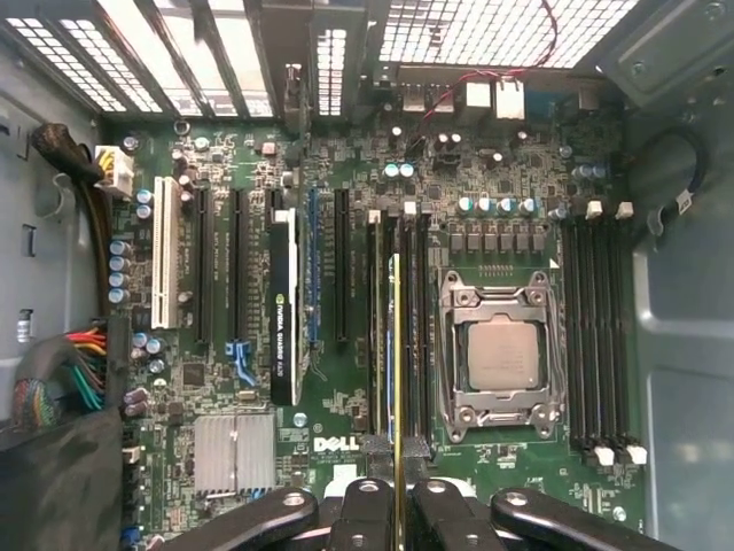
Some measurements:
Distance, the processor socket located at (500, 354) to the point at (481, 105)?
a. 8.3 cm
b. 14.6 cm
b. 14.6 cm
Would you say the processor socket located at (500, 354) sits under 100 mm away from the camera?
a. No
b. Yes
a. No
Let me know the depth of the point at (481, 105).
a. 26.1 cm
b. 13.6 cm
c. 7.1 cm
a. 26.1 cm
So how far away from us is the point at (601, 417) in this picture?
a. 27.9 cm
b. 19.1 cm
a. 27.9 cm
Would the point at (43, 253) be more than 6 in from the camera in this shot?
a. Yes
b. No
a. Yes
